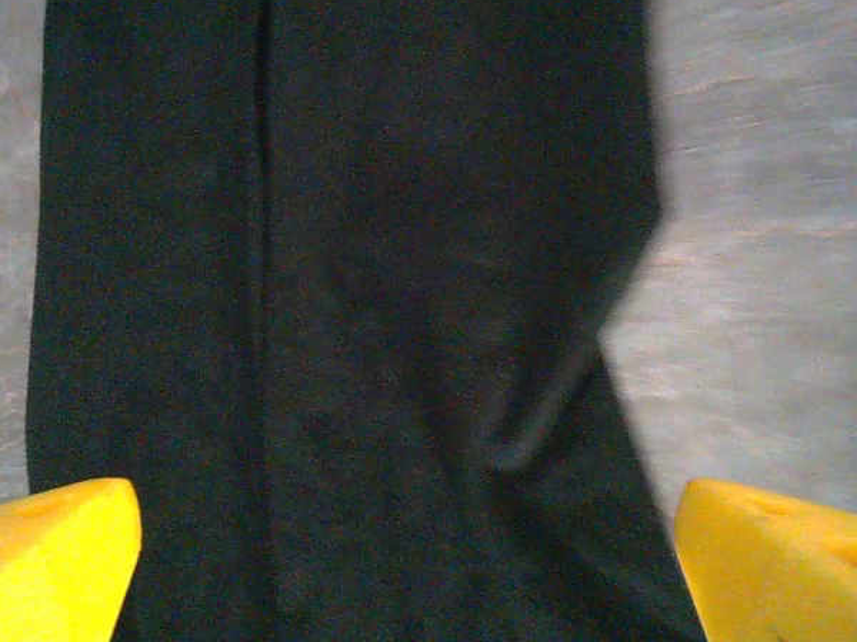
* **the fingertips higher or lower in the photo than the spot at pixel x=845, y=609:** higher
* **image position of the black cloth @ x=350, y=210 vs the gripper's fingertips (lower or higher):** higher
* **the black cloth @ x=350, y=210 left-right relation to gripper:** left
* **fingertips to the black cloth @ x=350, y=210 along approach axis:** 5 in
